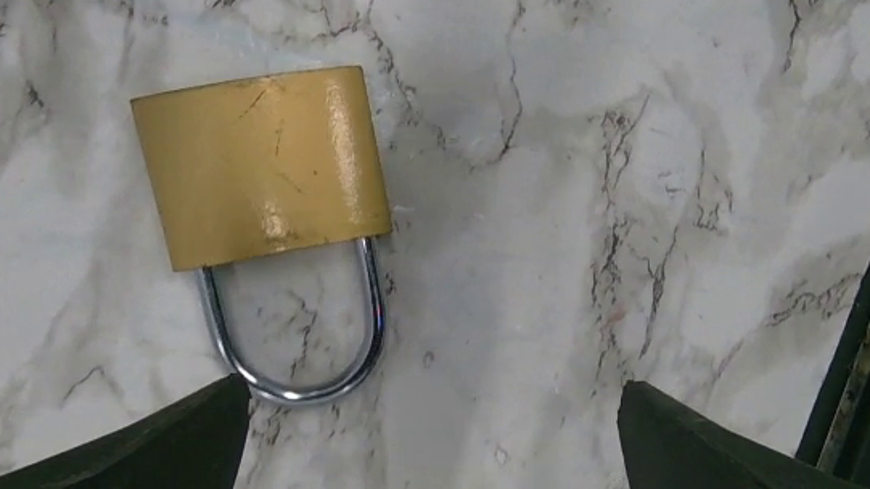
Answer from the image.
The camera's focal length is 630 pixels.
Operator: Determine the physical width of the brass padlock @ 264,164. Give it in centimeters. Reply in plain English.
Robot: The brass padlock @ 264,164 measures 6.5 cm across.
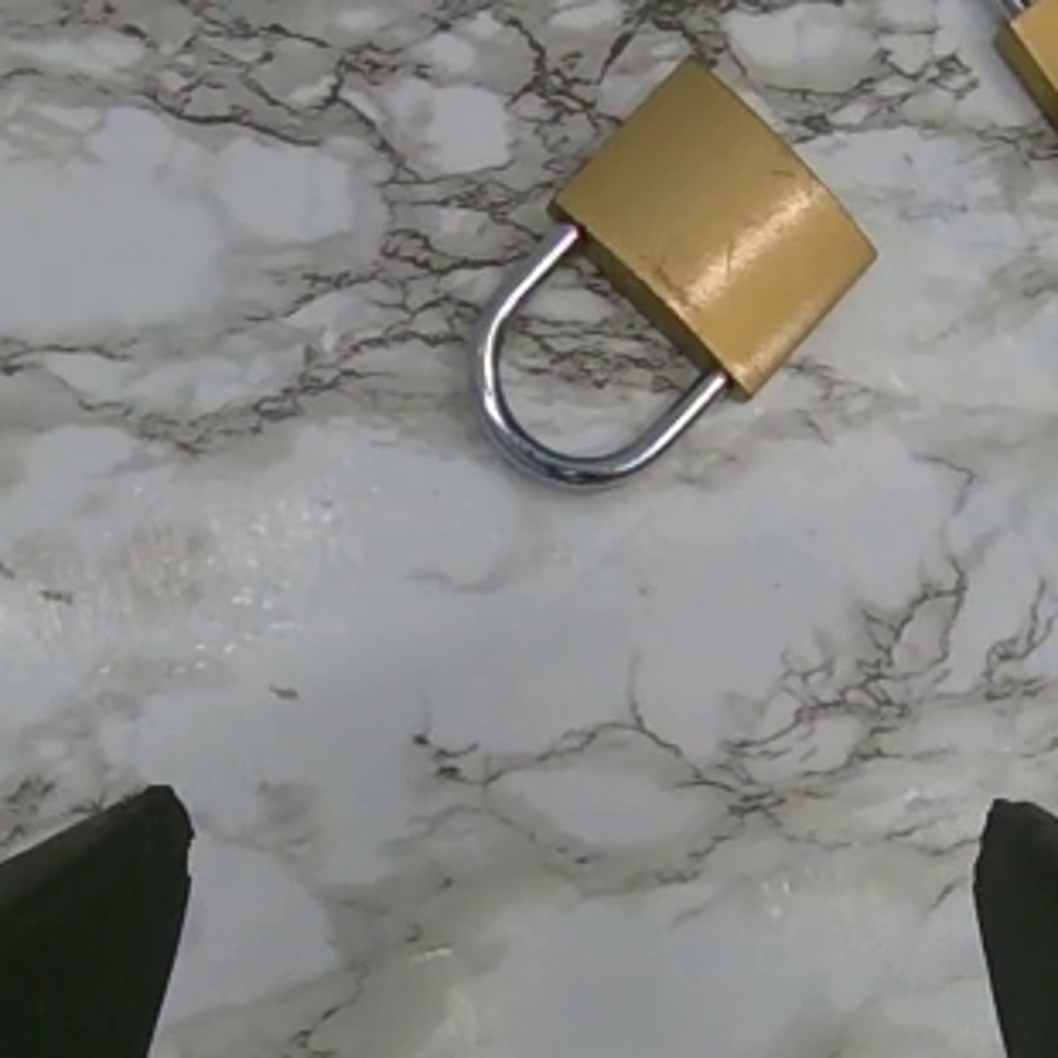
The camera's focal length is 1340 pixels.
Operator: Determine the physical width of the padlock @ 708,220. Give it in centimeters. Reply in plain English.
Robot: The padlock @ 708,220 measures 6.4 cm across.
